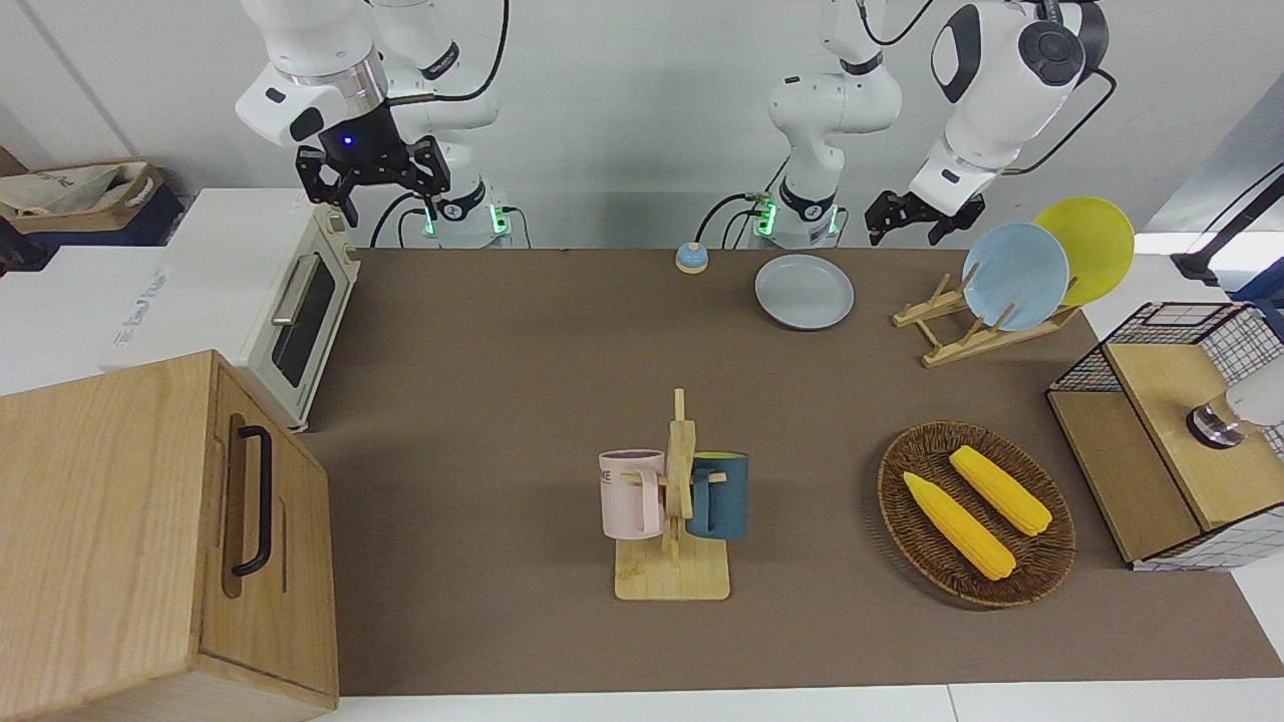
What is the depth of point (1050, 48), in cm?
60.5
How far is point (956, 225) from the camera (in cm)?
88.3
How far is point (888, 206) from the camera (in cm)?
82.6
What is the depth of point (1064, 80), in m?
0.61
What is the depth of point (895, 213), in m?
0.86
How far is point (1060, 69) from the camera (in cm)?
60.3
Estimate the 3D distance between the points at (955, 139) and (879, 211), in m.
0.15
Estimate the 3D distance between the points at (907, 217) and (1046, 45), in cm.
27.2
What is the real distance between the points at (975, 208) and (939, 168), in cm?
15.4
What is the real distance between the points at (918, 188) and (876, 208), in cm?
12.0
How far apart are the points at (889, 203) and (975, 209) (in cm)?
12.6
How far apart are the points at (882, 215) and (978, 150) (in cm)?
15.8
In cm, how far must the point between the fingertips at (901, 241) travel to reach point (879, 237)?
5.7
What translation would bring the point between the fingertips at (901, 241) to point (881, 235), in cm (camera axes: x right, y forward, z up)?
-4.5, -3.8, 0.1
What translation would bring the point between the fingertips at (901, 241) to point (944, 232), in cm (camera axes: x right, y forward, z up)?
4.8, -3.4, 0.6
